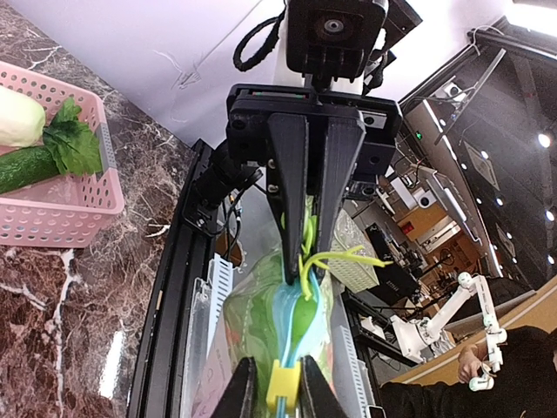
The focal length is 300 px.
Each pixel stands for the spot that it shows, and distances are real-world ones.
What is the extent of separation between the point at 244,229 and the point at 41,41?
0.60 meters

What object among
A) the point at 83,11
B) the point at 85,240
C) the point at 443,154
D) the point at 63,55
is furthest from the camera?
the point at 443,154

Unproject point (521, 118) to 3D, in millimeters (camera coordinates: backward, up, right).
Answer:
(-2815, 1194, 3278)

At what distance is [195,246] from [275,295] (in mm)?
361

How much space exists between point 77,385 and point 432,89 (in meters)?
0.87

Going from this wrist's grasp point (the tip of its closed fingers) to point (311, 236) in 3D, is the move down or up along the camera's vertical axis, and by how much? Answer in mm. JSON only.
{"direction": "up", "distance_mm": 42}

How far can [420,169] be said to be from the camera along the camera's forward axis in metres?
0.69

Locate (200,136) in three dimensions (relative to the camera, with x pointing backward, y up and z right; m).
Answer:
(-0.714, 0.184, -0.175)

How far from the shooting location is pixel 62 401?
0.18m

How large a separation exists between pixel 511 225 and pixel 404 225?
210.6cm

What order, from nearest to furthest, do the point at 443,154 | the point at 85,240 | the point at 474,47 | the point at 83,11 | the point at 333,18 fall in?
the point at 333,18 → the point at 85,240 → the point at 83,11 → the point at 474,47 → the point at 443,154

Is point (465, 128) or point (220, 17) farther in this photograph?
point (465, 128)

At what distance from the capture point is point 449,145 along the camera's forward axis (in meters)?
4.83

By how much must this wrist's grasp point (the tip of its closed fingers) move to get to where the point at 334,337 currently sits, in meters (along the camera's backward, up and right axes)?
(-0.509, -0.223, 0.136)

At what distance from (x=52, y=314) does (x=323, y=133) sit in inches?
11.24

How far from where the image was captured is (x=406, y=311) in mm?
3463

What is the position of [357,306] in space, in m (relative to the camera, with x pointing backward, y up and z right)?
(-0.775, -0.264, 0.238)

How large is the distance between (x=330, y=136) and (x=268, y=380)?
111 mm

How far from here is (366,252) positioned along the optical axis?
846 mm

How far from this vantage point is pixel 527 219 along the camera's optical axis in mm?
3569

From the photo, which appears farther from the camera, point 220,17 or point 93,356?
point 220,17

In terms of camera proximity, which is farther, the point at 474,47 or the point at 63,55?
the point at 474,47

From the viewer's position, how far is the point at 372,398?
55.0cm

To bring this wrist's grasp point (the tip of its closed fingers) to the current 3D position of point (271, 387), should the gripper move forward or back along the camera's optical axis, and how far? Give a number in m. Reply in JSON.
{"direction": "back", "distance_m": 0.020}

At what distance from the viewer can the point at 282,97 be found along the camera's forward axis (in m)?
0.15

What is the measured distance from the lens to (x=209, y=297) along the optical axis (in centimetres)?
40.6

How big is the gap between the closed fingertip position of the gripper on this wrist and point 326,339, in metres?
0.02
